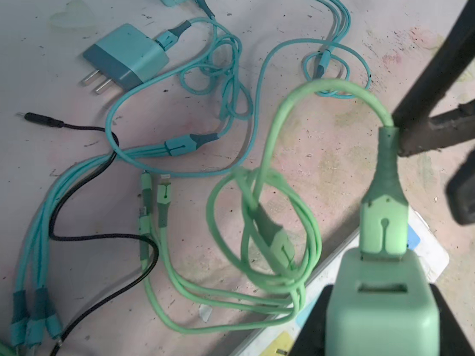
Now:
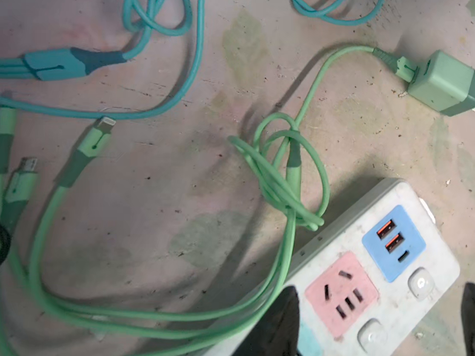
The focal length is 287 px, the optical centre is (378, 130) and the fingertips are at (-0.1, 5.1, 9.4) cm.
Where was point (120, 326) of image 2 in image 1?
[221, 302]
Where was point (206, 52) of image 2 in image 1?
[261, 128]
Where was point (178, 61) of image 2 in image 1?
[244, 135]
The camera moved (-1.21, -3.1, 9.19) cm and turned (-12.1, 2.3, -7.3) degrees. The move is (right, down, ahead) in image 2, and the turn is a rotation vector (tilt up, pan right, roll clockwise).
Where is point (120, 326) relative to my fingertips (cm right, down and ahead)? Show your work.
In image 1: (221, 302)
Lens distortion: small
Corrected for the turn = (221, 302) rotated by (12.1, -2.3, 7.3) degrees = (205, 211)
Shift in y = 211 - 326 = -115 px
Pixels from centre = 211 - 130 = 81 px
Depth = (focal length · move down - pixels from centre · move ahead) / shift = (287 · (-3.1) - 81 · 9.19) / (-115) = (-889.7 - 744.39) / (-115) = -1634.09 / (-115) = 14.2 cm
Right of the camera ≈ -12.8 cm
Down from the camera ≈ 9.0 cm
Offset = (right, down, depth) - fingertips = (-12.8, 9.0, 14.2) - (-0.1, 5.1, 9.4) = (-12.7, 3.9, 4.8) cm
If I closed now, would that point be between the fingertips? no
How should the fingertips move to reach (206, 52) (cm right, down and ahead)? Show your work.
In image 1: (261, 128)
Lens distortion: small
Corrected for the turn = (261, 128) rotated by (12.1, -2.3, 7.3) degrees = (249, 49)
Shift in x = 249 - 206 = 43 px
Pixels from centre = 249 - 378 = -129 px
Depth = (focal length · move right - pixels from centre · move ahead) / shift = (287 · (-1.21) - (-129) · 9.19) / 43 = (-347.27 - (-1185.51)) / 43 = 838.24 / 43 = 19.5 cm
Right of the camera ≈ -11.6 cm
Down from the camera ≈ -5.1 cm
Offset = (right, down, depth) - fingertips = (-11.6, -5.1, 19.5) - (-0.1, 5.1, 9.4) = (-11.5, -10.2, 10.1) cm
If I closed now, would that point be between the fingertips? no
